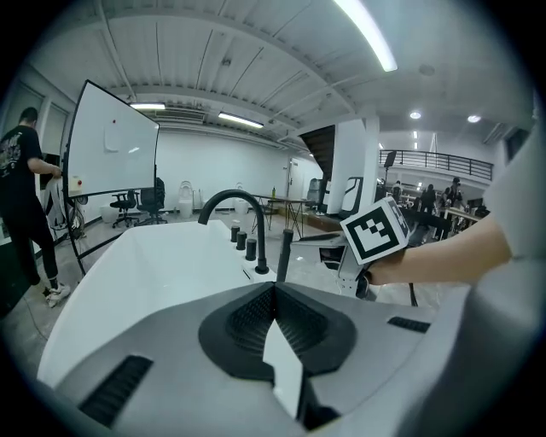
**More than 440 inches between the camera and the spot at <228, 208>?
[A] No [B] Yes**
A

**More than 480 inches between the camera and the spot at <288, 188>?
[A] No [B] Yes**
A

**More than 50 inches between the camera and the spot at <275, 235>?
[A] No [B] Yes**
B

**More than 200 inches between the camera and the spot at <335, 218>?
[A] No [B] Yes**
A

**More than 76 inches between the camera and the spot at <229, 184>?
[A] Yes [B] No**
A

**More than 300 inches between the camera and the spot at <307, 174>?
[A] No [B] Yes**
A

